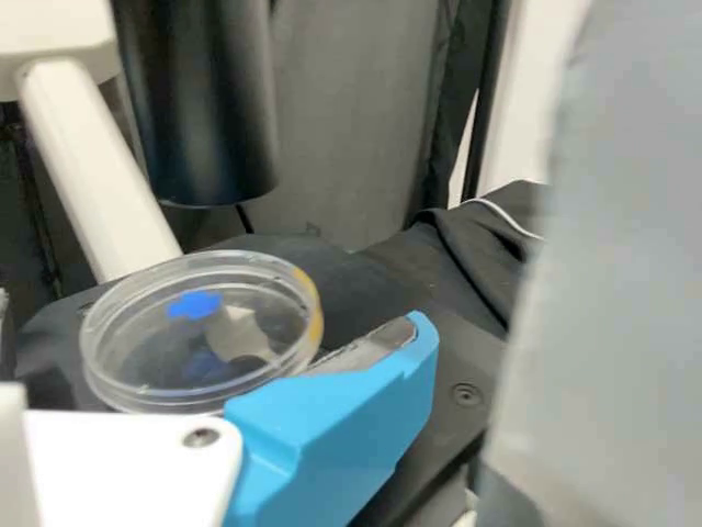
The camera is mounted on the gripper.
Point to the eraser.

not found

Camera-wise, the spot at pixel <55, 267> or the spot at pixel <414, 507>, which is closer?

the spot at pixel <414, 507>

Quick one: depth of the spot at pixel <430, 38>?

89.0 cm

